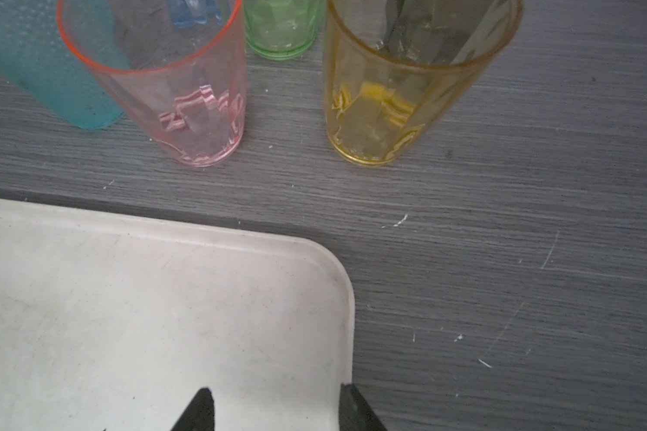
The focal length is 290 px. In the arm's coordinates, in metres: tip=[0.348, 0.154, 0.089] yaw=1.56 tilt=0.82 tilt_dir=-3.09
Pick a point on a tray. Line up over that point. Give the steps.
Tray: at (60, 320)
Going straight down, the gripper lands at: (295, 375)
Error right in the picture ≈ -0.144 m
Error up in the picture ≈ 0.027 m
Picture right, in the arm's axes = (cos(yaw), sin(yaw)) = (cos(1.56), sin(1.56)) = (0.011, 1.000)
Picture up, in the arm's axes = (-sin(yaw), cos(yaw)) = (-1.000, 0.011)
Move = error right × picture right + error up × picture up = -0.144 × (0.011, 1.000) + 0.027 × (-1.000, 0.011) = (-0.029, -0.144) m
Goal = tip + move = (0.348, 0.154) + (-0.029, -0.144) = (0.319, 0.010) m
Distance to move = √((-0.029)² + (-0.144)²) = 0.147 m
Lined up to begin with (within 0.02 m)? 0.147 ≥ 0.02, so no
